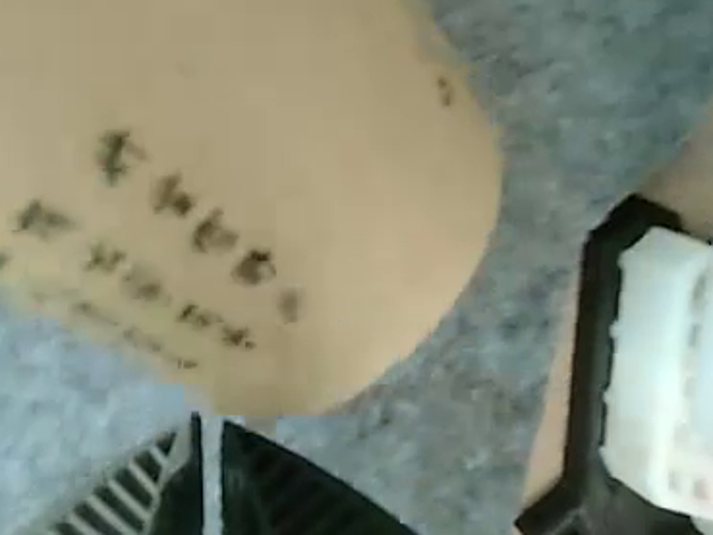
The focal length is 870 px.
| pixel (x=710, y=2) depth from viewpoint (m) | 0.172 |
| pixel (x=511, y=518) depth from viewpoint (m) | 0.200 |
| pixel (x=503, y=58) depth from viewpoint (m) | 0.157 |
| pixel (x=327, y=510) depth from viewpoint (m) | 0.103 |
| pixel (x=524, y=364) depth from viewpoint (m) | 0.184 |
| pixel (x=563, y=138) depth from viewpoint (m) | 0.168 |
